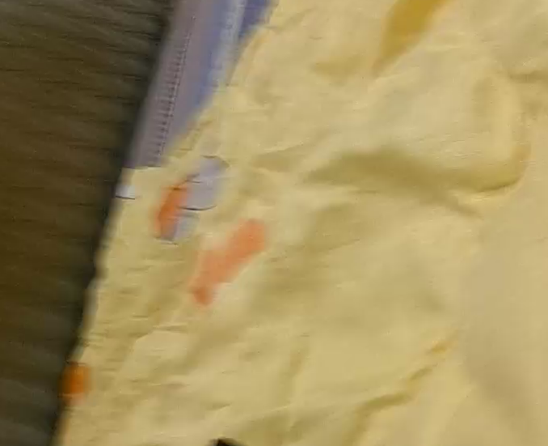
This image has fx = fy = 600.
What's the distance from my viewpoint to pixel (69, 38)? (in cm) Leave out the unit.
147.4

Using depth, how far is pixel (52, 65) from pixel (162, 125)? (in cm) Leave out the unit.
56.9

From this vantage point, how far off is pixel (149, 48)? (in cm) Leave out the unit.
155.8

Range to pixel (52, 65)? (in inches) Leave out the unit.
56.1

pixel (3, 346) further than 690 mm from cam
yes

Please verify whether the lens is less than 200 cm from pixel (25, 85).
yes

